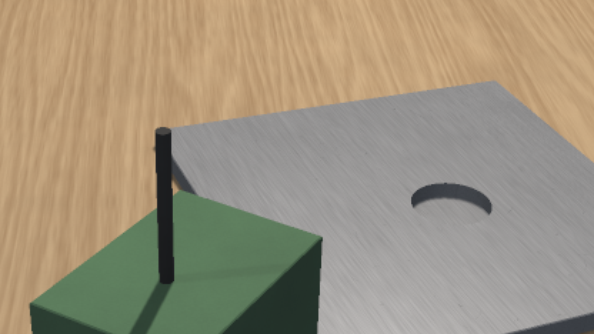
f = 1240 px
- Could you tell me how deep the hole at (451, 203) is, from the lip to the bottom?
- 0.8 cm.
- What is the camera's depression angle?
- 30 degrees.
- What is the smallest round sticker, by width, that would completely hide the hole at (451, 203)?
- 3.9 cm.
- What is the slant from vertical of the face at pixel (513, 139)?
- 90 degrees.
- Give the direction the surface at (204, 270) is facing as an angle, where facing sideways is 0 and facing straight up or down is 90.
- 90 degrees.
